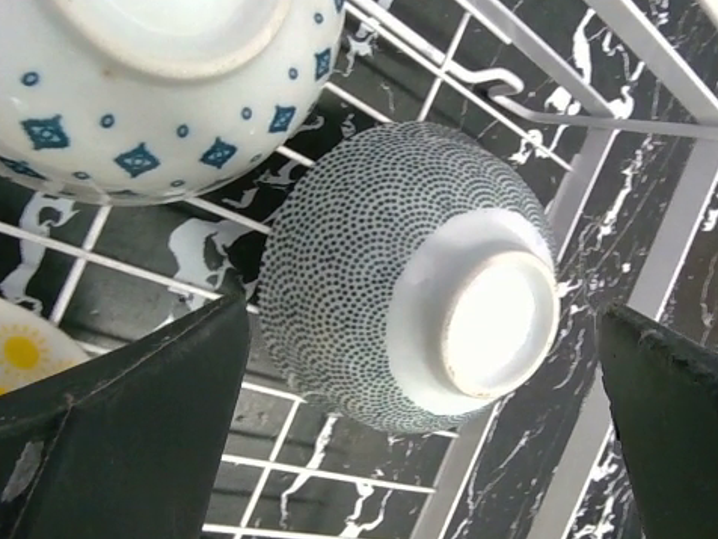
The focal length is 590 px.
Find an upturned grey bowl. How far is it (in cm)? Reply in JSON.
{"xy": [395, 278], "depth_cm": 17.4}
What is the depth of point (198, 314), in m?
0.123
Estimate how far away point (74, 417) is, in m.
0.076
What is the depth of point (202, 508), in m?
0.118
